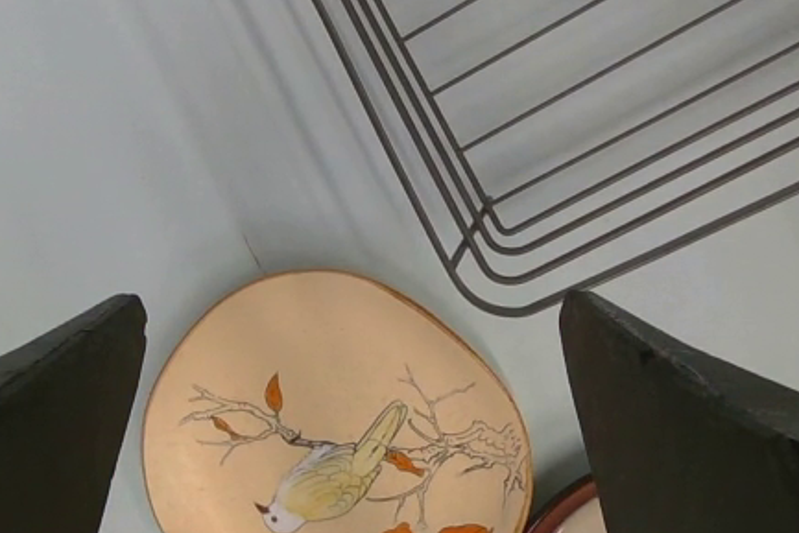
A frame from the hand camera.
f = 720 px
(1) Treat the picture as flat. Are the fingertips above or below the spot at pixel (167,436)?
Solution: above
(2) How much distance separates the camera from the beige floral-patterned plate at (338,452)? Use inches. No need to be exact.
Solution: 15
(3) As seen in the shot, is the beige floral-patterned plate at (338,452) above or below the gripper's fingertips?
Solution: below
